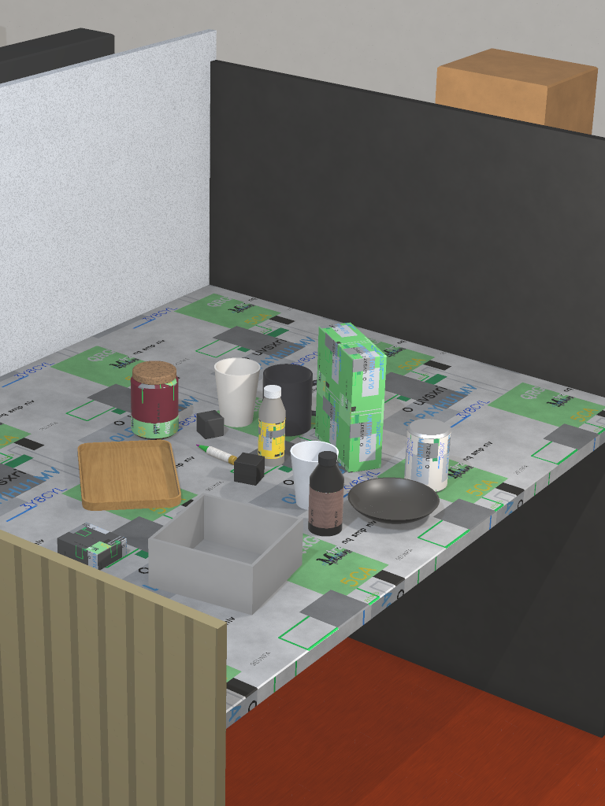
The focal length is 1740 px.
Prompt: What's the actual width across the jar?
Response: 0.08 m

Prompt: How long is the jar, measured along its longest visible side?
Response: 0.14 m

